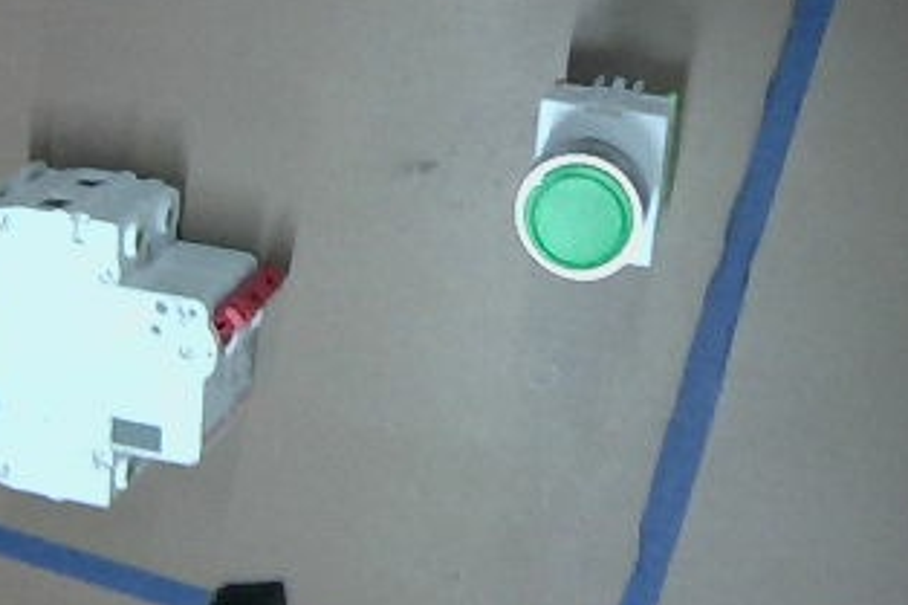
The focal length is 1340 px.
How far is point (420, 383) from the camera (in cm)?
36.3
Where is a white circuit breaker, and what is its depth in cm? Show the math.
Pixel: (117, 325)
Endpoints: (93, 505), (126, 174)
Size in the image = √((126 − 93)² + (505 − 174)²) = 333 px
Physical size ≈ 8.4 cm
Distance from the camera = focal length × physical size / size in the image = 1340 × 8.4 / 333 = 33.8 cm
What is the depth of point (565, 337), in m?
0.354
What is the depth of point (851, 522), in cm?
35.6
